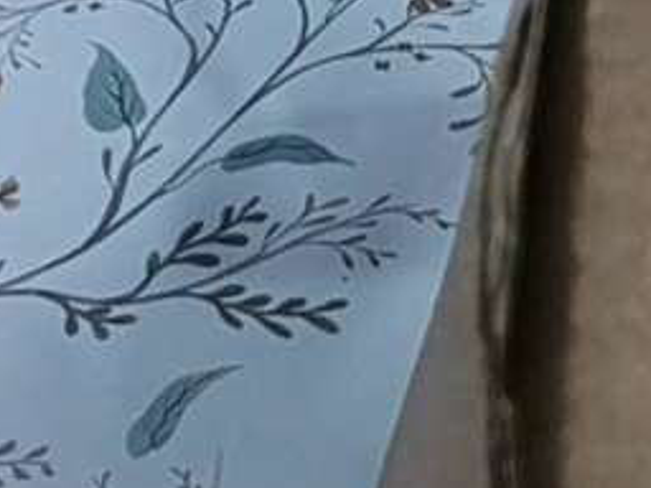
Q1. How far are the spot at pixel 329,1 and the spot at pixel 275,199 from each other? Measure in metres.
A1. It comes to 0.072 m.

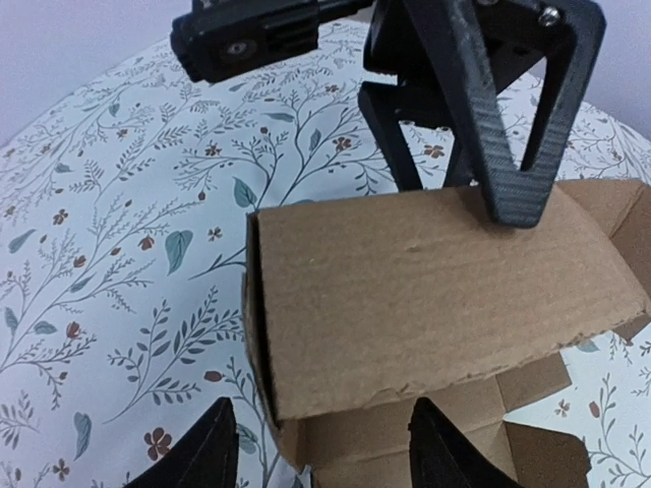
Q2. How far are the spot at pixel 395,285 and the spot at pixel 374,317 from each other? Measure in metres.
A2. It comes to 0.010 m.

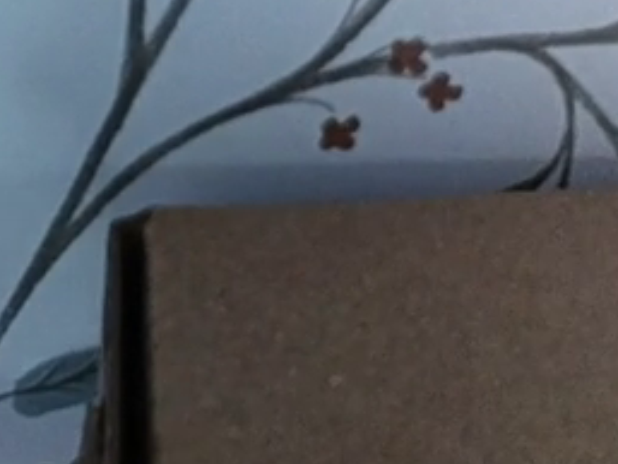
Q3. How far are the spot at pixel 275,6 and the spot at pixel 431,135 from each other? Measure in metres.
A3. It comes to 0.021 m.

